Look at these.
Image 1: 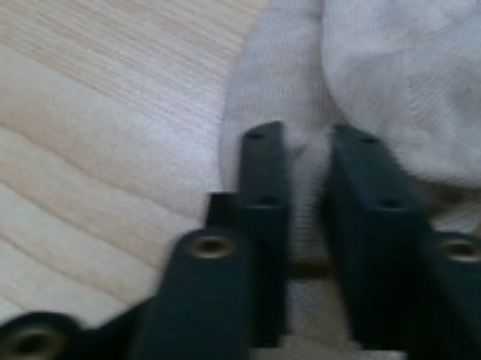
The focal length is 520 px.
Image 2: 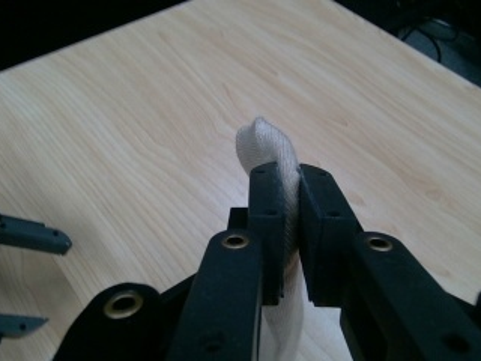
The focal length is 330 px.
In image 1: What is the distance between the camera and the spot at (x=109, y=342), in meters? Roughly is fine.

0.06 m

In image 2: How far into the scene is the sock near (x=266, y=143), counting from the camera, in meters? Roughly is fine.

0.10 m

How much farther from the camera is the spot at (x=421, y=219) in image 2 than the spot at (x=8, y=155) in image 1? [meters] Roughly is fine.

0.15 m

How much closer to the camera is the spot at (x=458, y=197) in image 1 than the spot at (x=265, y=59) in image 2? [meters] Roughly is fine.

0.28 m

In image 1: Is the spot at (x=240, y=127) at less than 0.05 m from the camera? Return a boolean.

false

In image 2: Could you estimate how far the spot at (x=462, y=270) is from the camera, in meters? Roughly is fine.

0.24 m

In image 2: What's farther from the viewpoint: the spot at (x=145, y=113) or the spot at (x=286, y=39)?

the spot at (x=286, y=39)

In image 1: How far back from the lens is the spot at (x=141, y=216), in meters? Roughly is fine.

0.11 m

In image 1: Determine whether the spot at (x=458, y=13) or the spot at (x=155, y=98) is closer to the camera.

the spot at (x=458, y=13)

